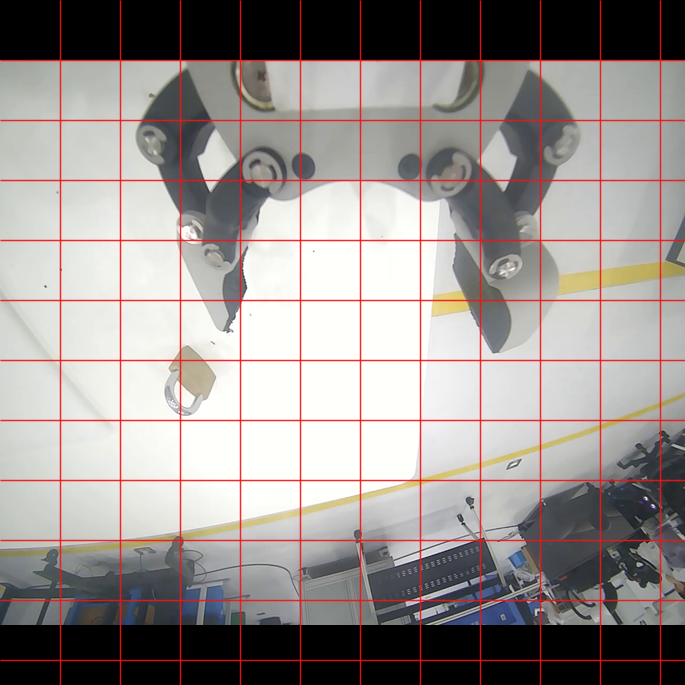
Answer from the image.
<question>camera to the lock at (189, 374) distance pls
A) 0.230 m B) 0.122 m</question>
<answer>A</answer>
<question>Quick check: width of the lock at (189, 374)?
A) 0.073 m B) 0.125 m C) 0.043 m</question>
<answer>C</answer>
